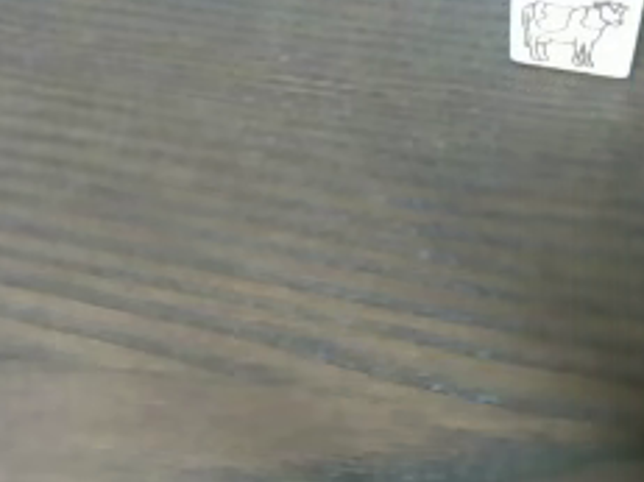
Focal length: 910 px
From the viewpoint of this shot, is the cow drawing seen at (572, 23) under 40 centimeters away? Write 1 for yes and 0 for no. 1
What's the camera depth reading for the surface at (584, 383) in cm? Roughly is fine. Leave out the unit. 18
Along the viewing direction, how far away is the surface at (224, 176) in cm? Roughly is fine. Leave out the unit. 22
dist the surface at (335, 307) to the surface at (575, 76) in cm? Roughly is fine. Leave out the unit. 8
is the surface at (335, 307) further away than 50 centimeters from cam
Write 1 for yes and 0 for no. 0
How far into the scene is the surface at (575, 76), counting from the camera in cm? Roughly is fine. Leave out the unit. 22
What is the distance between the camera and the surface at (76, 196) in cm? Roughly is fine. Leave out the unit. 23
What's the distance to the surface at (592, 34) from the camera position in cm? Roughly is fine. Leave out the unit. 21
